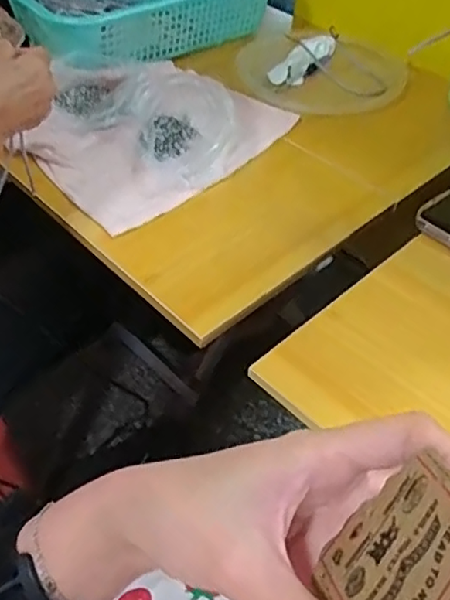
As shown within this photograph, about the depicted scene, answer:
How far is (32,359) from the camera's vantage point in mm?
661

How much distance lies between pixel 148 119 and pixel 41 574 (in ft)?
1.982

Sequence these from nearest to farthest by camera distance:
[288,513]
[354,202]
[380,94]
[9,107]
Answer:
[288,513]
[9,107]
[354,202]
[380,94]

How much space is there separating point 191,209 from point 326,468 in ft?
1.580

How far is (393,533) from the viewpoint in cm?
19.9

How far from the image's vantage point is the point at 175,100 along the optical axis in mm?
756

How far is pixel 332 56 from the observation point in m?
0.908

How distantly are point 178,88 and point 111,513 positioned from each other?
2.024ft

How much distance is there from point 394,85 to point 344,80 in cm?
7.2

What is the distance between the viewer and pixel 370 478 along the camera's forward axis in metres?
0.223

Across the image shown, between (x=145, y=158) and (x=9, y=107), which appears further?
(x=145, y=158)

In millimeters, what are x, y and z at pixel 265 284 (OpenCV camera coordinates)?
(40, -15, 591)

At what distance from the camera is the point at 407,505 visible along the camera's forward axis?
7.77 inches

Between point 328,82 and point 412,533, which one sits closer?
point 412,533

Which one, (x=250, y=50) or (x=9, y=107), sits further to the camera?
(x=250, y=50)

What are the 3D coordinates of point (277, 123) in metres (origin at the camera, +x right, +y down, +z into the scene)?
(0.068, -0.231, 0.782)

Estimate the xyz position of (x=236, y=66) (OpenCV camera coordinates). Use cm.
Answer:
(1.8, -34.8, 88.6)

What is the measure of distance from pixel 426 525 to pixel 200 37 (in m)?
0.863

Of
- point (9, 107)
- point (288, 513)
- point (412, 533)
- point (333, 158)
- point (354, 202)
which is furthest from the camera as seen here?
point (333, 158)

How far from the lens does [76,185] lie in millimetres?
676

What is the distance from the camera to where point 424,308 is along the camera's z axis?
53.0cm

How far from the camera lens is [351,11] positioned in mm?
1001

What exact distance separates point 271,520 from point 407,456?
0.052m
